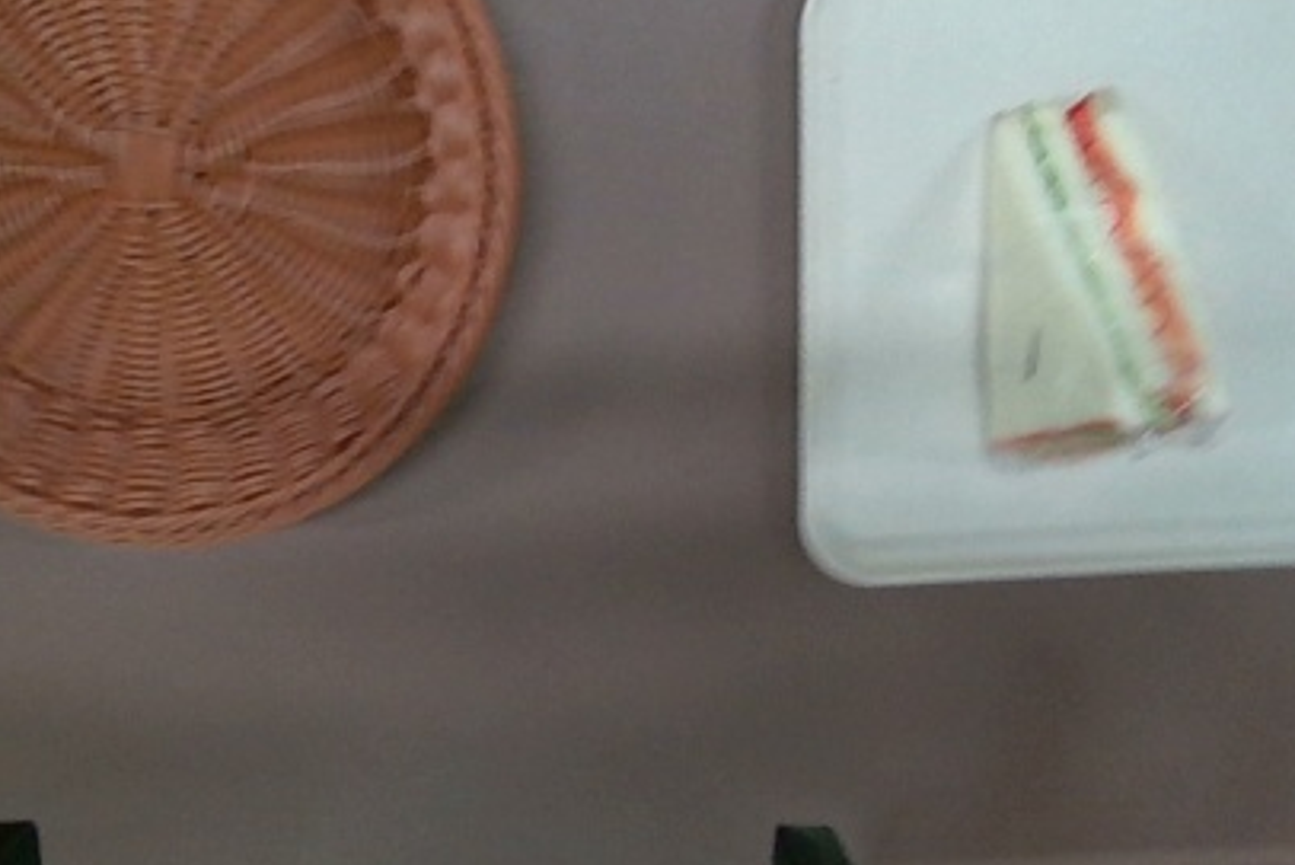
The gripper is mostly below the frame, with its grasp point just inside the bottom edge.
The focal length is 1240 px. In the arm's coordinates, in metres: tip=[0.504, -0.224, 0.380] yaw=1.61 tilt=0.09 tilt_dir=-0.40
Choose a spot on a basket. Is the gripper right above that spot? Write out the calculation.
Basket: pixel (129, 142)
Spot straight below the gripper: (510, 349)
Error right in the picture: about -0.152 m
Error up in the picture: about 0.088 m
Picture right, in the arm's axes = (cos(yaw), sin(yaw)) = (cos(1.61), sin(1.61)) = (-0.039, 0.999)
Picture up, in the arm's axes = (-sin(yaw), cos(yaw)) = (-0.999, -0.039)
Move = error right * picture right + error up * picture up = -0.152 * (-0.039, 0.999) + 0.088 * (-0.999, -0.039) = (-0.082, -0.155) m
Goal = tip + move = (0.504, -0.224) + (-0.082, -0.155) = (0.422, -0.379) m
Length of the move = sqrt((-0.082)^2 + (-0.155)^2) = 0.175 m
Lined up (within 0.02 m)? 0.175 >= 0.02, so no
